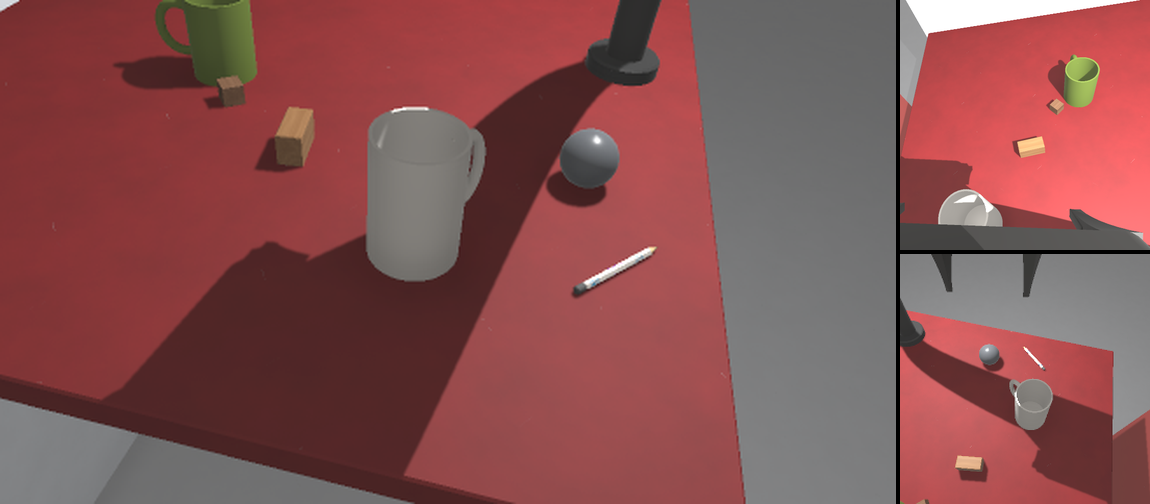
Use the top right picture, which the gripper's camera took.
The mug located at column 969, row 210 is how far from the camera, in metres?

Around 0.449 metres.

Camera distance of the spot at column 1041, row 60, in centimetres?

Close to 63.1 centimetres.

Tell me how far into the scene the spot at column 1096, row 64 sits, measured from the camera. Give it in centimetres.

I'd say 48.9 centimetres.

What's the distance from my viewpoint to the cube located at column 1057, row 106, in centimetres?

Roughly 52.9 centimetres.

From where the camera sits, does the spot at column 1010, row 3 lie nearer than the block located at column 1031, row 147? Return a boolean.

False

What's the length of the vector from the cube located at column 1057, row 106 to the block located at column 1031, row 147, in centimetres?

About 11.5 centimetres, straight-line.

